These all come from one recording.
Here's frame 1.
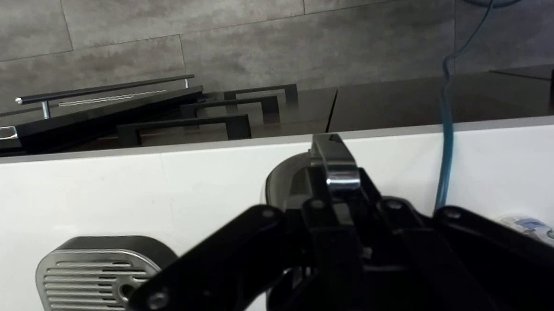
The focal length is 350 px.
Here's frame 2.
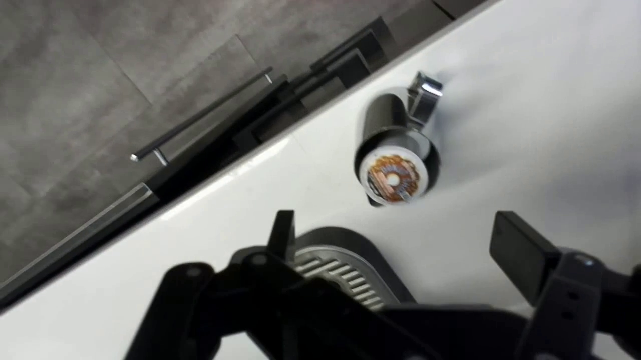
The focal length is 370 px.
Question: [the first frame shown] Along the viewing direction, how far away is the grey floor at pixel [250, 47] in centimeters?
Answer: 121.5 cm

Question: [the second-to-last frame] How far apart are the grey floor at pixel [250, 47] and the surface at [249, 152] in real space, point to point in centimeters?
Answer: 90.8 cm

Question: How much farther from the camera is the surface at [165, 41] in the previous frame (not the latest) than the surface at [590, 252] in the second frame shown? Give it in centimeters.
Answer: 89.0 cm

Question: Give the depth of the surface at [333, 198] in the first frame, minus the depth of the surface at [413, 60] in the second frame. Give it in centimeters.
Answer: -18.3 cm

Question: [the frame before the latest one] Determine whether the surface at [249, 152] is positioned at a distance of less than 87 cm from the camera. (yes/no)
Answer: yes

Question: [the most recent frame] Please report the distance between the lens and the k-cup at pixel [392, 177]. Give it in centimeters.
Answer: 25.7 cm

